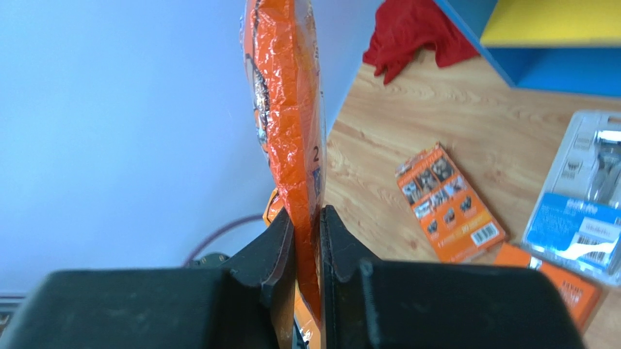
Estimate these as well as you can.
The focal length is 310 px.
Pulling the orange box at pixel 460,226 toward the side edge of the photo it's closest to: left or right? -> Right
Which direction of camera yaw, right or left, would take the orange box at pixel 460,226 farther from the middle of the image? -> Left
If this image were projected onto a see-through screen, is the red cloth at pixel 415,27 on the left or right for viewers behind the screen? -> Left
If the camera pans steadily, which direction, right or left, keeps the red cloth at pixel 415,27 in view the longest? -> Right
